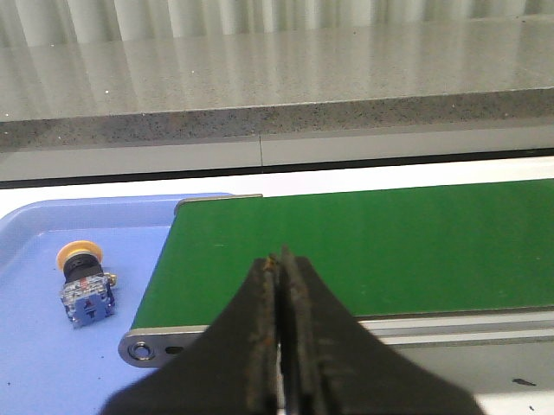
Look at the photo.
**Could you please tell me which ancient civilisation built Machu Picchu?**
The Inca

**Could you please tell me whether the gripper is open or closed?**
The dark, blurry fingers at the bottom appear to be together, so the gripper looks closed.

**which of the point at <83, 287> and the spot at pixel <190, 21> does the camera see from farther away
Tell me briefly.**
the spot at pixel <190, 21>

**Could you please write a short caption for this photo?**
Green conveyor belt beside a blue surface

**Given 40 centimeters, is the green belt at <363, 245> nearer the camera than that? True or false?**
true

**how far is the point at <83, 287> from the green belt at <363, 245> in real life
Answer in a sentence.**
The distance is about 22.2 centimeters.

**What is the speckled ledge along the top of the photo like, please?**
Grey and stone-like

